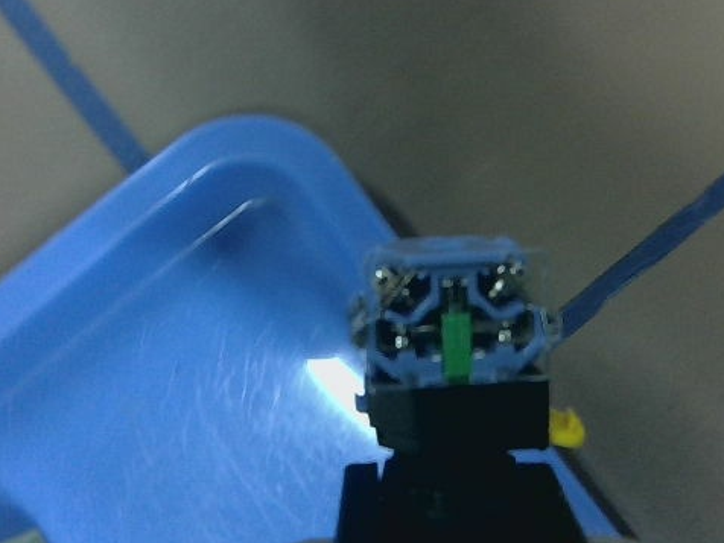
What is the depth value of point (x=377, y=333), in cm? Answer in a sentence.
In camera coordinates, point (x=377, y=333) has a depth of 14.4 cm.
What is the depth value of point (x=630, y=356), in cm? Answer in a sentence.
In camera coordinates, point (x=630, y=356) has a depth of 26.0 cm.
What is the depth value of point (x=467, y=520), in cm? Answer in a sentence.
In camera coordinates, point (x=467, y=520) has a depth of 13.6 cm.
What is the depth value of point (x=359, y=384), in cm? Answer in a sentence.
In camera coordinates, point (x=359, y=384) has a depth of 25.6 cm.
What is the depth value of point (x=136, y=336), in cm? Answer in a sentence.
In camera coordinates, point (x=136, y=336) has a depth of 25.6 cm.
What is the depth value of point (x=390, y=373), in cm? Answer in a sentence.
In camera coordinates, point (x=390, y=373) has a depth of 14.3 cm.
